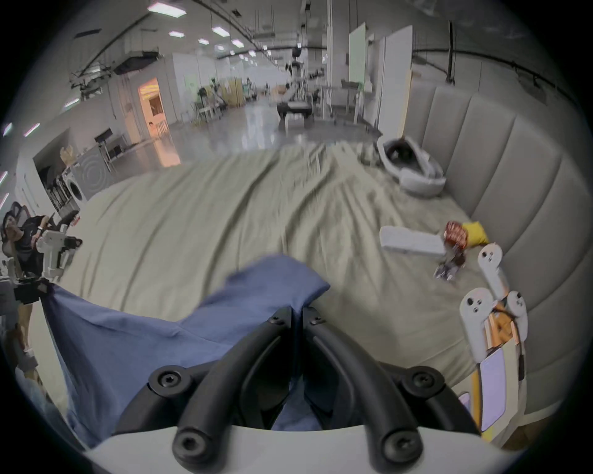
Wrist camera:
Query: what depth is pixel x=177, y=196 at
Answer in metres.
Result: ~0.455 metres
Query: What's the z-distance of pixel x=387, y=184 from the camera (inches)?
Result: ~17.5 inches
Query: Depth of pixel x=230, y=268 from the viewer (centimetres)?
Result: ~28.7 centimetres
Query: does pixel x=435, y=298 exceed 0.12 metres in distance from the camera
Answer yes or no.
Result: Yes
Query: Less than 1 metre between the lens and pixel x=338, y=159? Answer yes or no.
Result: Yes
